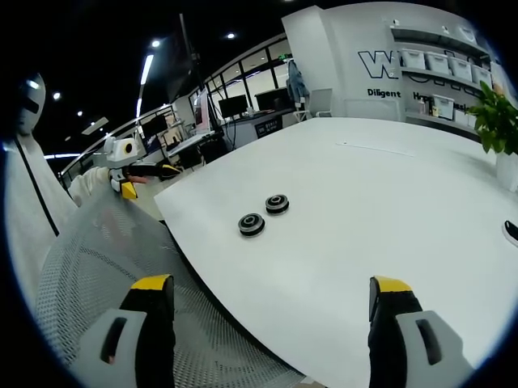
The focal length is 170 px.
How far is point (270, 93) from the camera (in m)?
3.149
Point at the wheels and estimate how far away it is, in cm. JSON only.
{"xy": [252, 224], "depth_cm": 27.1}
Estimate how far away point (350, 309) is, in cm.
13.8
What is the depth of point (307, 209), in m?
0.297
